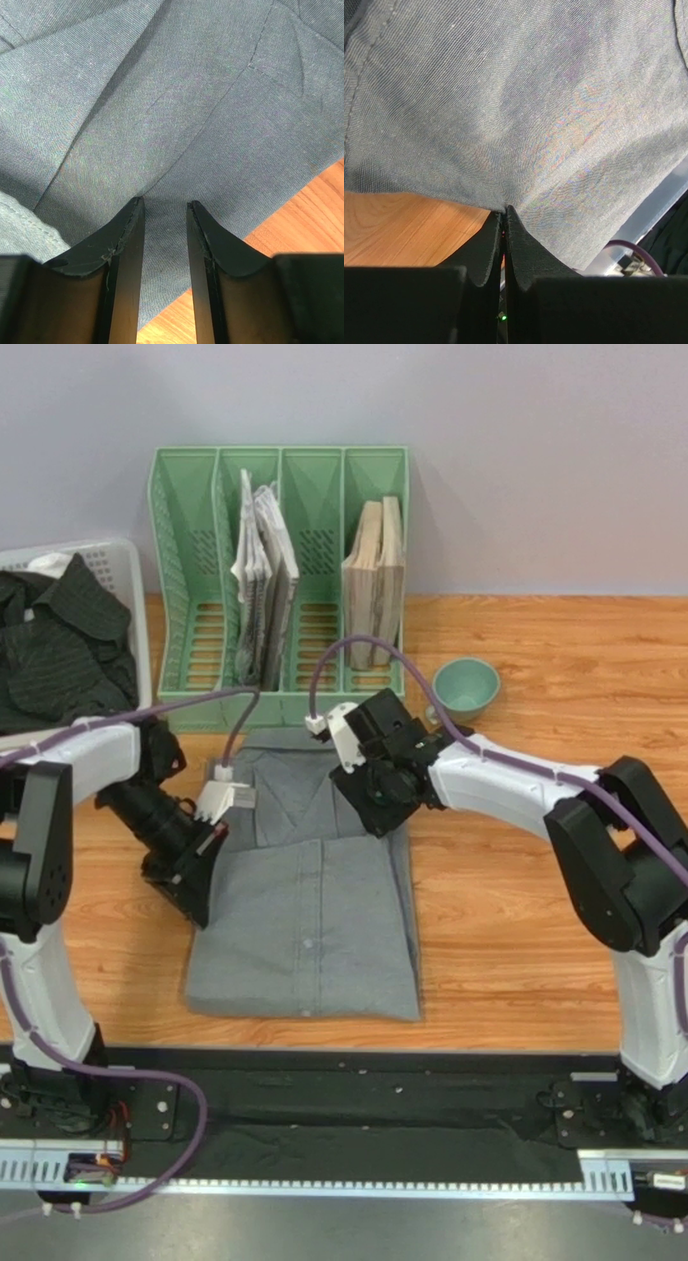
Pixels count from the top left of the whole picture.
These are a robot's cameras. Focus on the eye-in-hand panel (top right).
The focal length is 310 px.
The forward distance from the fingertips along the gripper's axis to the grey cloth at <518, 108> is 30 millimetres.
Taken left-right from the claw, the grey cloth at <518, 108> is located 6 millimetres to the right.
